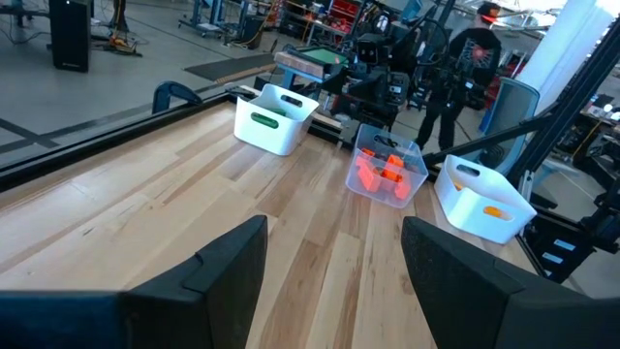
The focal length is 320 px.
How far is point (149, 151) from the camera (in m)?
0.492
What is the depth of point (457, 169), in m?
0.736
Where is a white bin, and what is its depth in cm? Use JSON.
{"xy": [487, 209], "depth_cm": 56.7}
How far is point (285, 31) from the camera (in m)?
4.399
